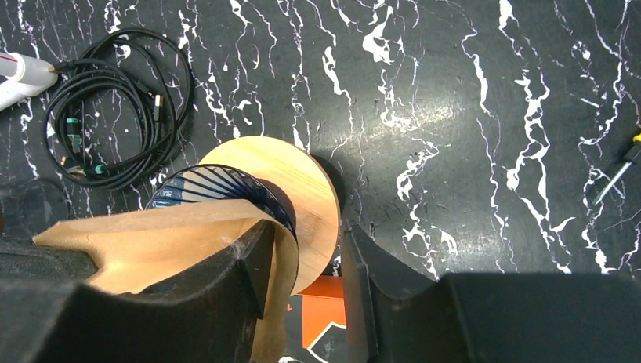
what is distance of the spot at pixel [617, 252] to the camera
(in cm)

32.1 centimetres.

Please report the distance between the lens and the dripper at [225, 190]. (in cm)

23.8 centimetres.

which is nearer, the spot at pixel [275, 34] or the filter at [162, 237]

The filter at [162, 237].

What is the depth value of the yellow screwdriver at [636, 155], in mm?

299 millimetres.

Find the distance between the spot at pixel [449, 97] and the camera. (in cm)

34.6 centimetres.

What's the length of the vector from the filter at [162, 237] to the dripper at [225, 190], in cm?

8.5 centimetres.

